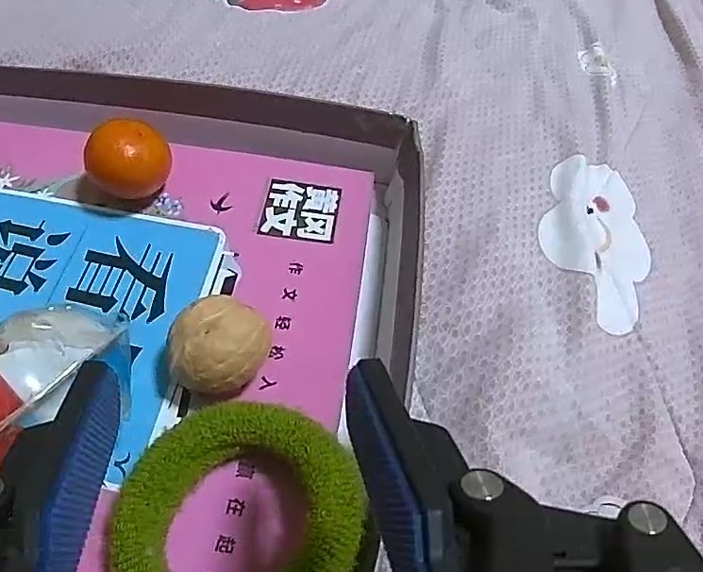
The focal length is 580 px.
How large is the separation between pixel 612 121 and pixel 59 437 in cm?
33.4

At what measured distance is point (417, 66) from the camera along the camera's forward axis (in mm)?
325

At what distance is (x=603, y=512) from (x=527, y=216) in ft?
0.448

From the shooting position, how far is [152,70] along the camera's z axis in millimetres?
293

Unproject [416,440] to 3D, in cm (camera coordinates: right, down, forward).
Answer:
(1.2, 2.6, 9.6)

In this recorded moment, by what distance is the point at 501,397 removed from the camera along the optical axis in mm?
201

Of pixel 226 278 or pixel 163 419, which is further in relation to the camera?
pixel 226 278

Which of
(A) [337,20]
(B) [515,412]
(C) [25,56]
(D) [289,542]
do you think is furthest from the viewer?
(A) [337,20]

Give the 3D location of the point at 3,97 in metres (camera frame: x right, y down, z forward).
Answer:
(-0.180, -0.097, 0.251)

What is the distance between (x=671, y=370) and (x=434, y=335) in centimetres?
11.4

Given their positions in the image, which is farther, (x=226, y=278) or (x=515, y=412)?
(x=226, y=278)

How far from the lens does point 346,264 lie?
228 millimetres

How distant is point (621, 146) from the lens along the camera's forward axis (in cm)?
30.5

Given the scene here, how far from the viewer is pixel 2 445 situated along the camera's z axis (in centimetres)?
12.3

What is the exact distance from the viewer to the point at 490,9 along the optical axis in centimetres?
37.1

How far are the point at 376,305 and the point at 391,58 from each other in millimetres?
181

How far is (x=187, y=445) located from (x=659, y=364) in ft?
0.648

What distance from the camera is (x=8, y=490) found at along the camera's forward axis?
0.070 meters

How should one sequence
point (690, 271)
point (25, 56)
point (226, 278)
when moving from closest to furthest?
point (226, 278), point (690, 271), point (25, 56)

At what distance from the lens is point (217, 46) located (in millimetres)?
312

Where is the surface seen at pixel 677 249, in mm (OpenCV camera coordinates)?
(172, -14, 269)

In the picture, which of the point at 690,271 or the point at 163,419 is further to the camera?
the point at 690,271
